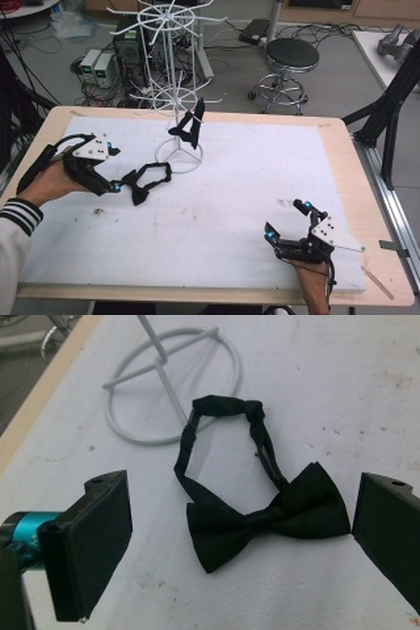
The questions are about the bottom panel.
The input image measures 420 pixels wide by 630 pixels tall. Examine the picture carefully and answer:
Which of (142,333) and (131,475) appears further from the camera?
(142,333)

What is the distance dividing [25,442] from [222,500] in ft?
0.753

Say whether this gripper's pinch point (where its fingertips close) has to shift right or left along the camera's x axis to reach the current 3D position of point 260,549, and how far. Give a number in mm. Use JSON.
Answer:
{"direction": "right", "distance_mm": 22}

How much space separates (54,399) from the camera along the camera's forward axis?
0.314m

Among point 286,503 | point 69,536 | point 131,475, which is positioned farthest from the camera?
point 131,475

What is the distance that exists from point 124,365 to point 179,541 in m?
0.199

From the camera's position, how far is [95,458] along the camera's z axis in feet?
0.857

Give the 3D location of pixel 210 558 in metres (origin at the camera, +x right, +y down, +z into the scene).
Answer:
(0.000, 0.056, 0.186)

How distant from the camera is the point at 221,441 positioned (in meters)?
0.229

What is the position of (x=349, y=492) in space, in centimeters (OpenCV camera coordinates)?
(9.2, 1.3, 18.5)

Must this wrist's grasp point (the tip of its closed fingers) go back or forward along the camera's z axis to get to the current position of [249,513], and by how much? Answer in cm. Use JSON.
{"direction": "forward", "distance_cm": 6.9}

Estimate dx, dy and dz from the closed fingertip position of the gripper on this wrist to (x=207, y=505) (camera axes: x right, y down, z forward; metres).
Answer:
(-0.013, 0.014, 0.073)

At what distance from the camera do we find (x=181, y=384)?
268 millimetres

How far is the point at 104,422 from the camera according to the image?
0.277m

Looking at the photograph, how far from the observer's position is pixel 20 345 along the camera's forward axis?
61.36 inches

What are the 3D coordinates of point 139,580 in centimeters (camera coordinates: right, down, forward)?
(-5.0, 7.7, 20.2)

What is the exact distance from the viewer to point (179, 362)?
0.280m

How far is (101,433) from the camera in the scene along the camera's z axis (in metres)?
0.271

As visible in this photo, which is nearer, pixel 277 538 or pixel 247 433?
pixel 277 538

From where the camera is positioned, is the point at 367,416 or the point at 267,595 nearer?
the point at 267,595

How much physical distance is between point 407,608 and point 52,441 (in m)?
0.315

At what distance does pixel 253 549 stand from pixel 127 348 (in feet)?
0.834

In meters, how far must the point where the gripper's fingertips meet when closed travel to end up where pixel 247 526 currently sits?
0.073

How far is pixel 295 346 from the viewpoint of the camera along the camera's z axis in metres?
0.247

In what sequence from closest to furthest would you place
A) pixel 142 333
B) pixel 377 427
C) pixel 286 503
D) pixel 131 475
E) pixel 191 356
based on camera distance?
pixel 286 503, pixel 377 427, pixel 131 475, pixel 191 356, pixel 142 333

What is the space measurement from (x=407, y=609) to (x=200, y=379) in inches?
8.94

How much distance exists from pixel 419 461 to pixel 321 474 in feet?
0.224
